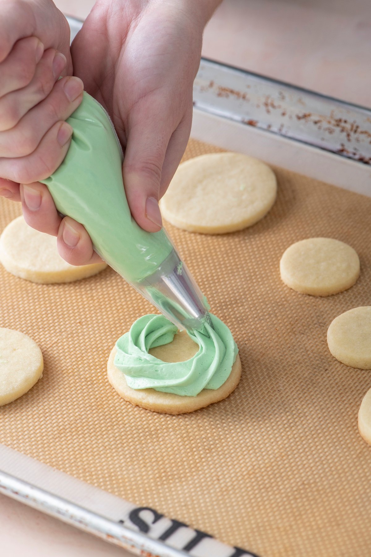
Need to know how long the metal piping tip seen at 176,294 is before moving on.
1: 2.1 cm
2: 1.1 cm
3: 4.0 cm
3

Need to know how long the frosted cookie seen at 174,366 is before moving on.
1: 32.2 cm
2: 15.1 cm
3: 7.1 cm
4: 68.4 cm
3

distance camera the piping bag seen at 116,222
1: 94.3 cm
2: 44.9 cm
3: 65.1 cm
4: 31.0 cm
2

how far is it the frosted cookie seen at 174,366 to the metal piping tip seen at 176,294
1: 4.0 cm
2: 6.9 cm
1

